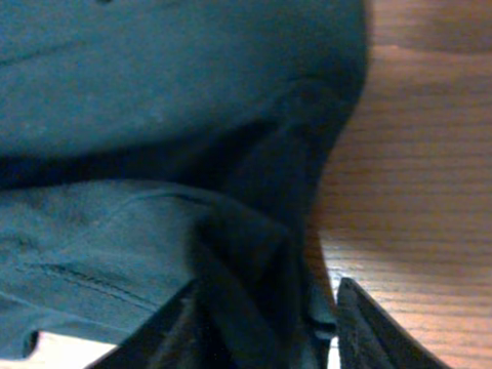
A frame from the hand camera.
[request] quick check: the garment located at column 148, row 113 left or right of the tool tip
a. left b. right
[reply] a
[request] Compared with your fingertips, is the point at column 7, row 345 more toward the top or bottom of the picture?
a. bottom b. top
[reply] a
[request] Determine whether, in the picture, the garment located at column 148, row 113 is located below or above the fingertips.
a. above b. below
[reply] a
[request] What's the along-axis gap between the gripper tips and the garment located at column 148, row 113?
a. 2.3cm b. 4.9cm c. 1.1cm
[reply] b
